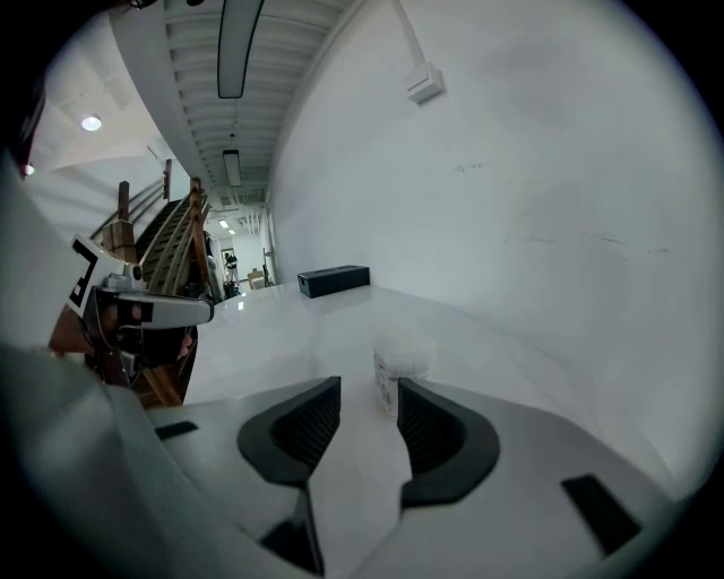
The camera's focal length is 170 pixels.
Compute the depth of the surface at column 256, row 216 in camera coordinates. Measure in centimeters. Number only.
337.2
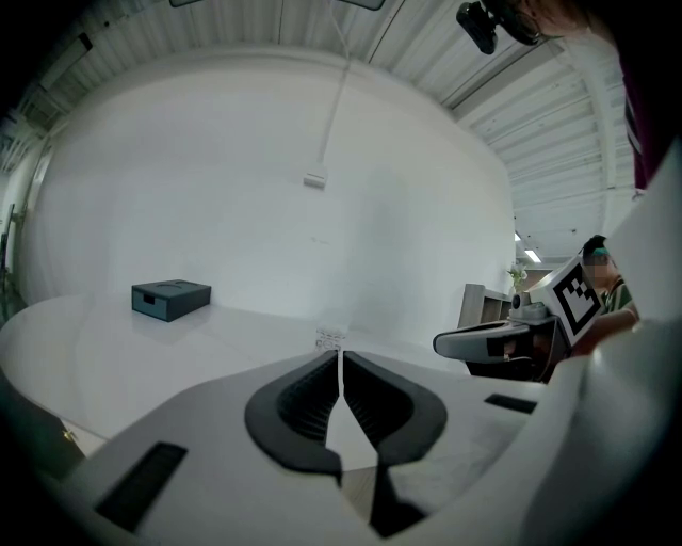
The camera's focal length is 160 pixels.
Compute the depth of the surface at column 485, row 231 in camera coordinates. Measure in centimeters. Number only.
96.6
